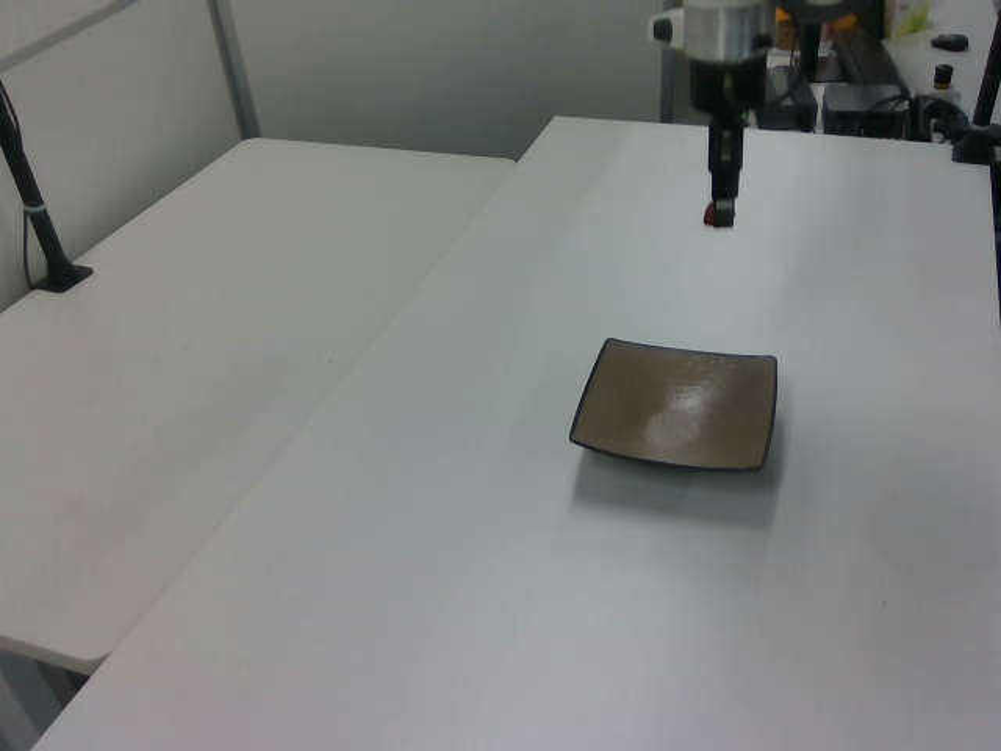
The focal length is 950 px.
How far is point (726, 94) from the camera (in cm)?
92.9
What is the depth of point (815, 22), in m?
0.80
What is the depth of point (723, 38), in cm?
89.4
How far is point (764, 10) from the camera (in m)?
0.88
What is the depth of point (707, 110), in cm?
94.6
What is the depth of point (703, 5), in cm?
88.7
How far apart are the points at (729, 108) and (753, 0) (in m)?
0.10
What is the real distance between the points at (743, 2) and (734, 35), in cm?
3.0
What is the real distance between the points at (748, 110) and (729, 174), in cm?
6.4
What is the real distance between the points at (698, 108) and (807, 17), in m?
0.17
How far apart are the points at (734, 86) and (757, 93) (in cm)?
2.8
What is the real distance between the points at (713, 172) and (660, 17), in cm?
16.5
